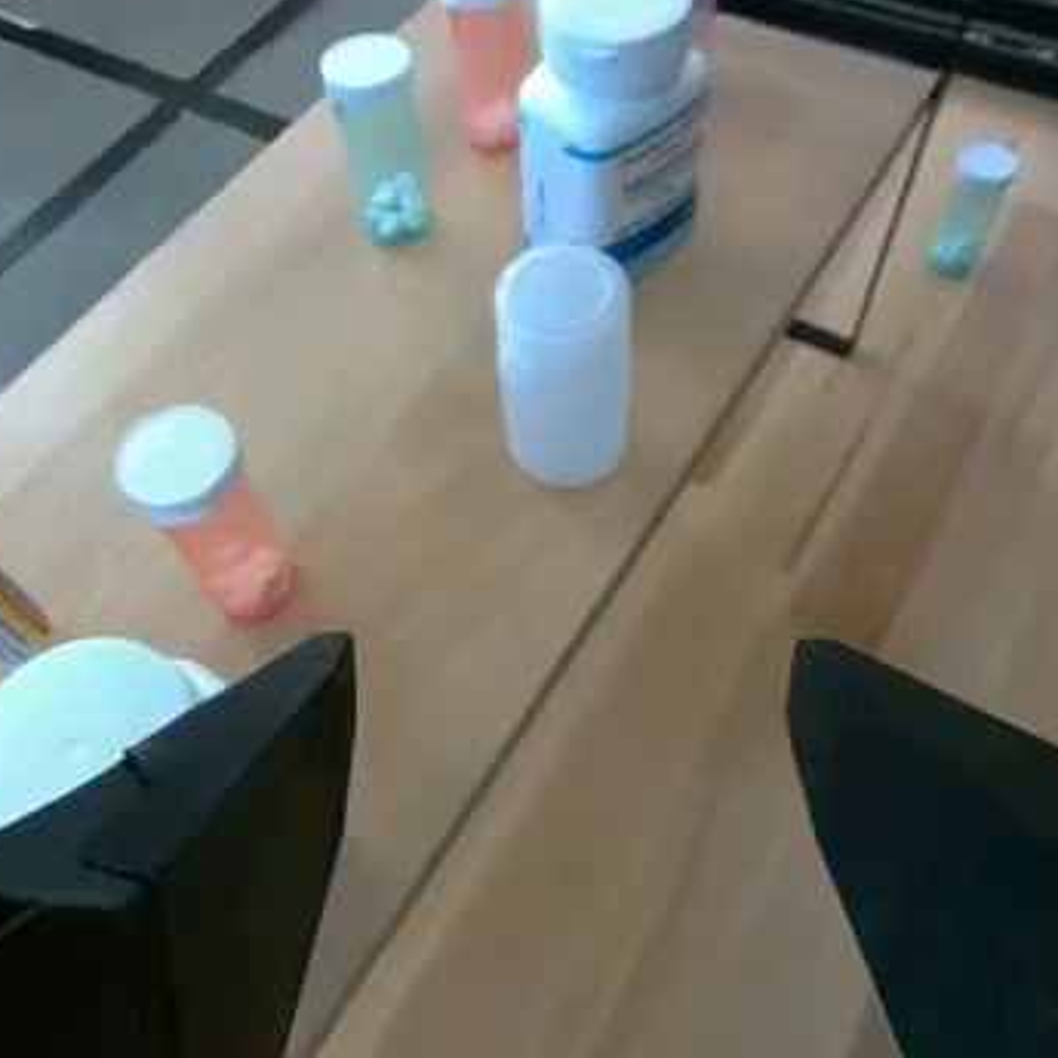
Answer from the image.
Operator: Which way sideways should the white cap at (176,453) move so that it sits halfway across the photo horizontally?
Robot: right
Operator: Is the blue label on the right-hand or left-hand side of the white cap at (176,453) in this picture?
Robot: right
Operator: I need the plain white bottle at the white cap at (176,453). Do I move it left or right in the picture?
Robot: left
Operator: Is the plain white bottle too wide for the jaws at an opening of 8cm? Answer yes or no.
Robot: no
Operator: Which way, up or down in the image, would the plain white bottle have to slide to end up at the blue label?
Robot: up
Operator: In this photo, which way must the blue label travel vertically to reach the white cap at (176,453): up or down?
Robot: down
